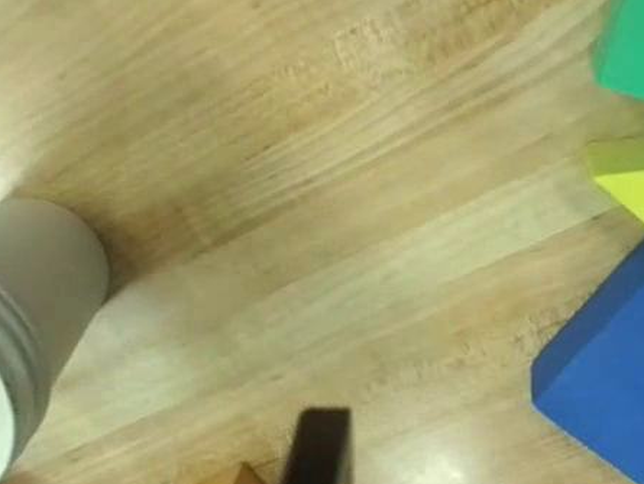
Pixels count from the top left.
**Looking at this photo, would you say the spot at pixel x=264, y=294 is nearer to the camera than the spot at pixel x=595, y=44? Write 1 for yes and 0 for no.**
0

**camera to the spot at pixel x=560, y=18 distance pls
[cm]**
37.6

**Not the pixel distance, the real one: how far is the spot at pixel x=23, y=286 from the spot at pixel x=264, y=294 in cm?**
10.1

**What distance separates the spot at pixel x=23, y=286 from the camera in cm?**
36.8

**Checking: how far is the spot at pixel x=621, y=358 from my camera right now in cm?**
37.7

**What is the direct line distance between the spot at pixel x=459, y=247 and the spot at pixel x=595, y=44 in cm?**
9.2

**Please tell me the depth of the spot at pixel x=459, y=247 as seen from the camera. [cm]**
41.3

